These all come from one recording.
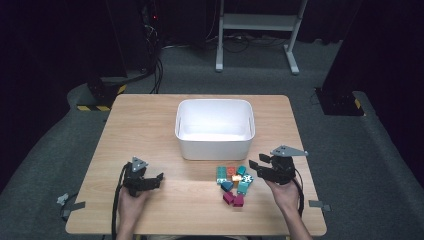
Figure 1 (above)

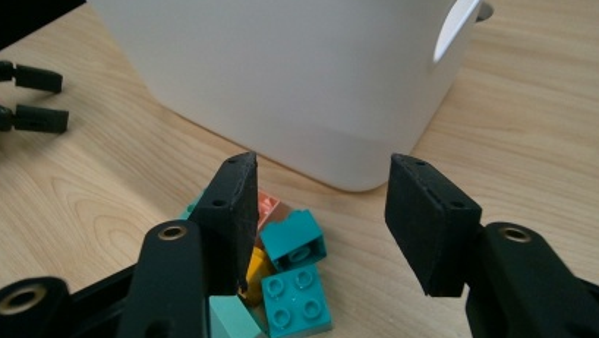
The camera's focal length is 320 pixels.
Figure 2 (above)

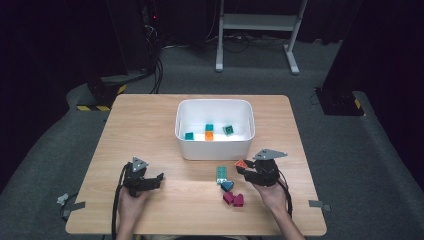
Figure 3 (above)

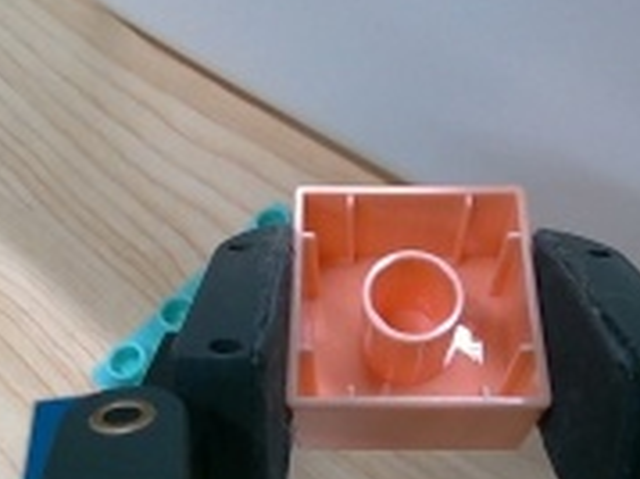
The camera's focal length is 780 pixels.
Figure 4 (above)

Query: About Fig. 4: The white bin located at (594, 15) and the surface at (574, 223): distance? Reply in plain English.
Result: Looks like 0.054 metres.
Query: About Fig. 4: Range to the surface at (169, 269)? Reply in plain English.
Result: It's about 0.208 metres away.
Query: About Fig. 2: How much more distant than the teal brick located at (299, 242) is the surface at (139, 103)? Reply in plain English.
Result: My estimate is 0.151 metres.
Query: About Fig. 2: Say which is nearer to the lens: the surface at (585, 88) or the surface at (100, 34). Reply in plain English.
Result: Should be the surface at (585, 88).
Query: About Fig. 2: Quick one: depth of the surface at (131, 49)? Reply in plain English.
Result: Roughly 0.234 metres from the viewpoint.
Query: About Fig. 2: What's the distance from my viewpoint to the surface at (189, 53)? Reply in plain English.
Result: Looks like 0.188 metres.
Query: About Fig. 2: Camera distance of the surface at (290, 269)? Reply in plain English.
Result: Estimated at 0.184 metres.
